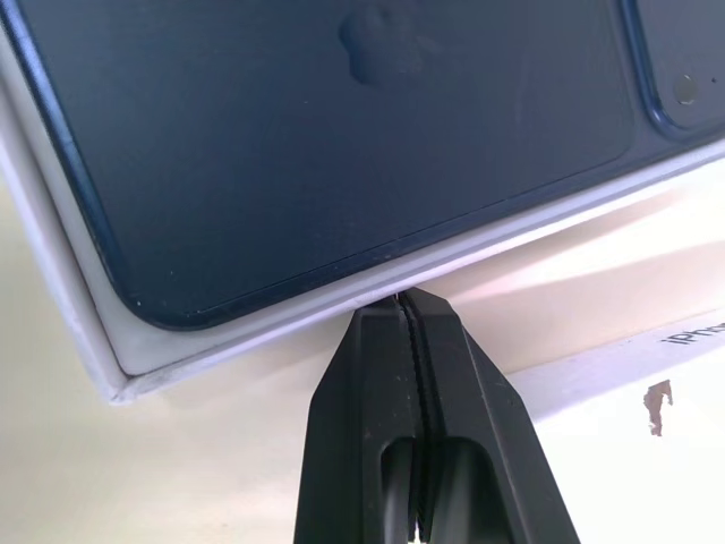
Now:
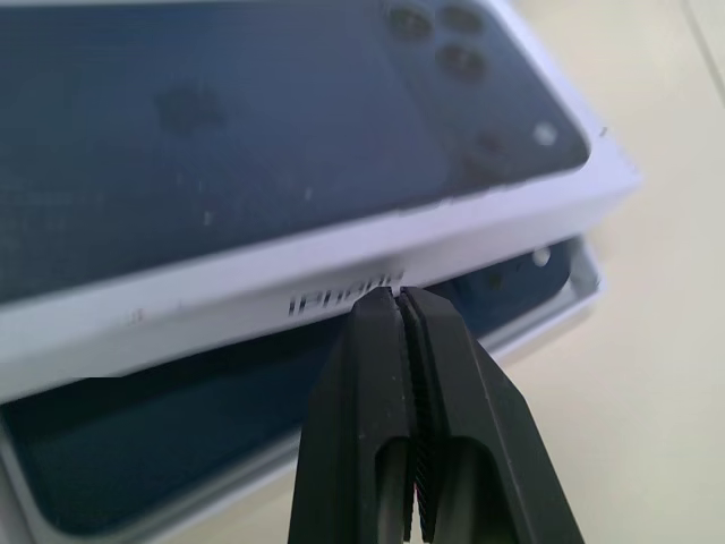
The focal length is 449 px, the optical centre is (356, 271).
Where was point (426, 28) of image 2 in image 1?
out of view
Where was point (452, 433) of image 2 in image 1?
on the gripper
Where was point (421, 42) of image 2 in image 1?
out of view
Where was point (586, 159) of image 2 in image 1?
out of view
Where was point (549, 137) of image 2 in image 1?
out of view
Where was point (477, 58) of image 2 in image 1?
out of view
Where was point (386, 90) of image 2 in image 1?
out of view
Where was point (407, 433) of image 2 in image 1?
on the gripper
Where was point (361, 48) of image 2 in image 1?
out of view
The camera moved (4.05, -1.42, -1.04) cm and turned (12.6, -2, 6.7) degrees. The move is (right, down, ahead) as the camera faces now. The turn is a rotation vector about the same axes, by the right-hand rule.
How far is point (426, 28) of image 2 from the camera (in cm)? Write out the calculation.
Match in image 1: out of view, so can't triangulate
Depth ≈ 12.7 cm
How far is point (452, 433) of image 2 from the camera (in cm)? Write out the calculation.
Match in image 1: it moves with the camera, so can't triangulate
Depth ≈ 5.8 cm
